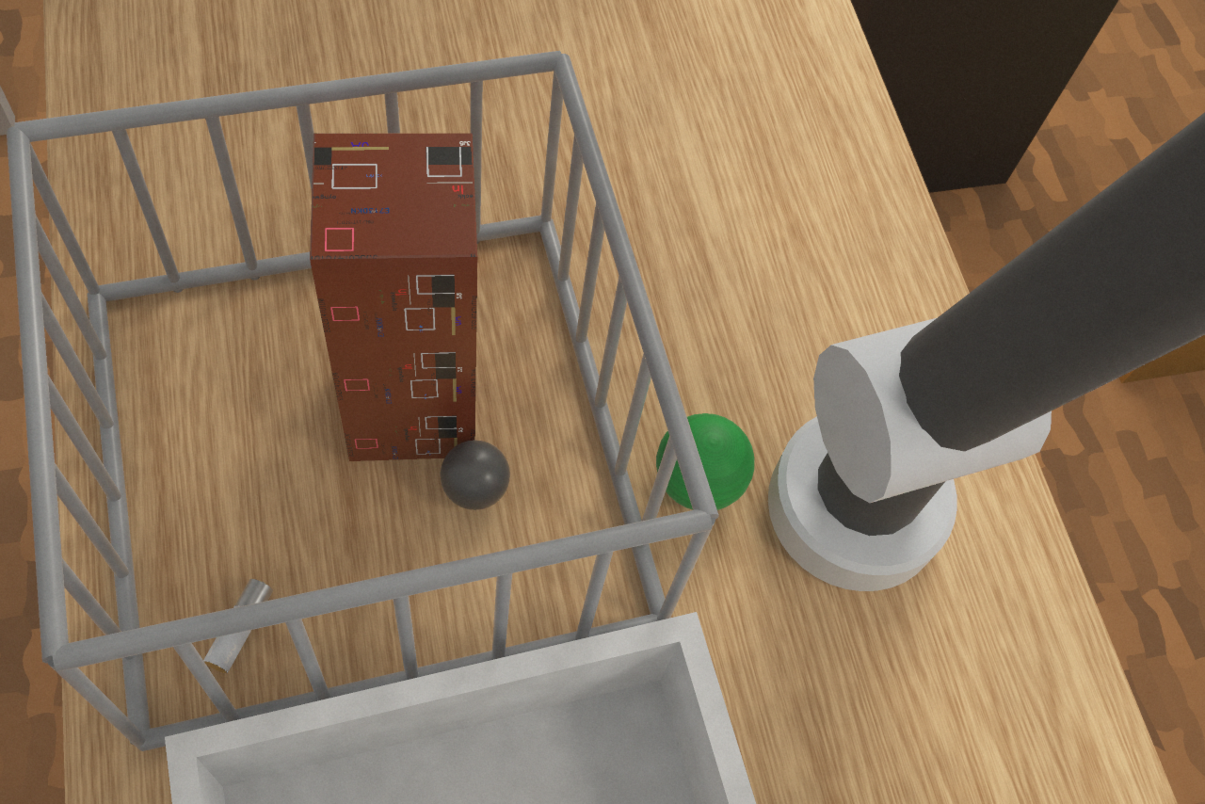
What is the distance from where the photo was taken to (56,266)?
25.60 inches

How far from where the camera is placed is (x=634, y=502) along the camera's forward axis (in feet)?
2.384

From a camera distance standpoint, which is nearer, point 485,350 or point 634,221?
point 485,350

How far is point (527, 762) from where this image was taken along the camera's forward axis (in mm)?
661

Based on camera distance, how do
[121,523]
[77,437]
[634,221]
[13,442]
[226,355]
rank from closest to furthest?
[77,437]
[121,523]
[226,355]
[634,221]
[13,442]

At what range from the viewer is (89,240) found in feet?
2.579

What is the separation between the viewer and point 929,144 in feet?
6.143

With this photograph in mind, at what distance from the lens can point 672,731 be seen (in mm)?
676

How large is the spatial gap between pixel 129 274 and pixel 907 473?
488 millimetres

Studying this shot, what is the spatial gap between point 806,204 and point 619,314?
0.820 feet

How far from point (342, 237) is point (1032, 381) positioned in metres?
0.297

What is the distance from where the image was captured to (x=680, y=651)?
0.628m

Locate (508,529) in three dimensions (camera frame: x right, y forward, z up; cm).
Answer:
(-5.4, 72.4, -7.4)

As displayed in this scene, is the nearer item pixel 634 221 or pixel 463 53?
pixel 634 221

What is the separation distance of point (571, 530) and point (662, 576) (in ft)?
0.192

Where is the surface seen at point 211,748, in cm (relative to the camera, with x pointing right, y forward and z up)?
(-18.1, 57.9, -16.0)

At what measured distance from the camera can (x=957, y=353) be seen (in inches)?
20.84
